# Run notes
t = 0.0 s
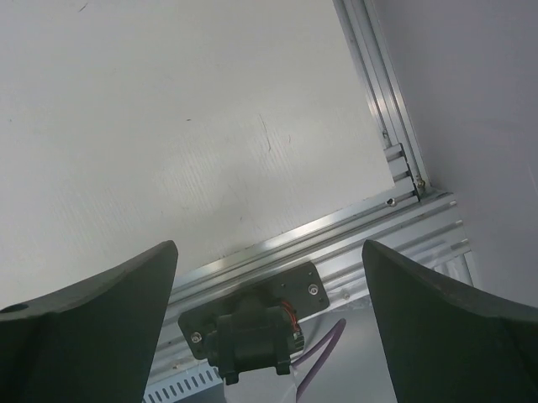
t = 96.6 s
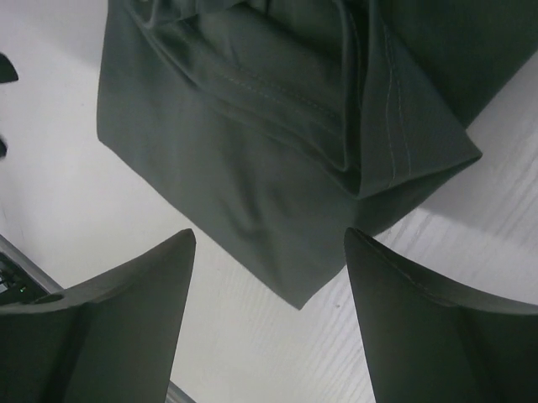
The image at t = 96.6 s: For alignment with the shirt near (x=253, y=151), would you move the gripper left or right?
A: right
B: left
B

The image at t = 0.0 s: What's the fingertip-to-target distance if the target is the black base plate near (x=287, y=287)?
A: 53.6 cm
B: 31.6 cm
B

